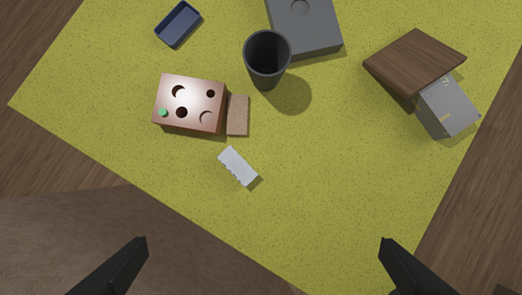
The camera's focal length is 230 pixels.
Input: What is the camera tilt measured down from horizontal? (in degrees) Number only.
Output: 84
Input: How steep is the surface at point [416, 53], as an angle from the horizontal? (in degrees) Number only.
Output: 24
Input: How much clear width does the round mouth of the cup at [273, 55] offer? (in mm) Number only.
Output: 65
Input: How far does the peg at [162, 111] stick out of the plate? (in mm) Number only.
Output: 6
